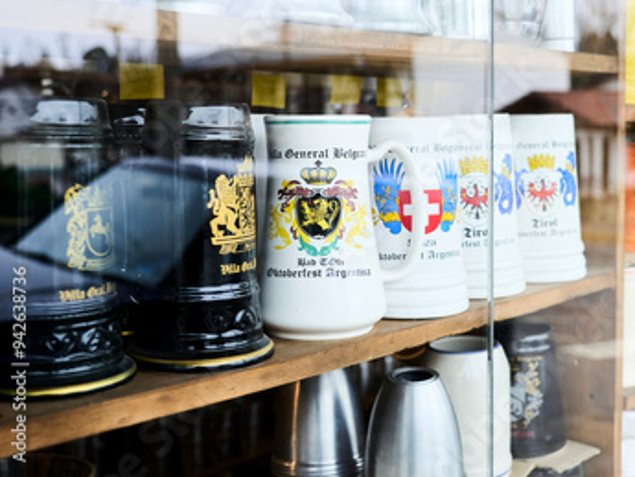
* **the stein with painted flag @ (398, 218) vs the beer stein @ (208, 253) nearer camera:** The beer stein.
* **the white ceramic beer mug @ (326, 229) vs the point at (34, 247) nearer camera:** The point at (34, 247).
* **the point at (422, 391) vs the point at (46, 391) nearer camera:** The point at (46, 391).
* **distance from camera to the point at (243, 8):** 90.0 cm.
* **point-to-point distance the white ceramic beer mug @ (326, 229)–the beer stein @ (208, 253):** 10.0 cm.
